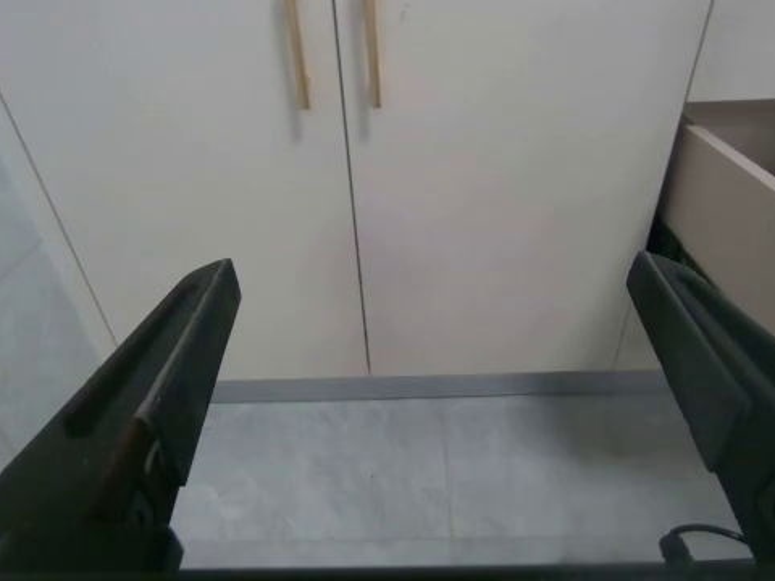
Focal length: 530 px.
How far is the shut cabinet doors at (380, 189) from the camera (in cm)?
68.6
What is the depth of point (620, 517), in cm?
79.5
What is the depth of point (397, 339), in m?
0.84
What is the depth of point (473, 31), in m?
0.57
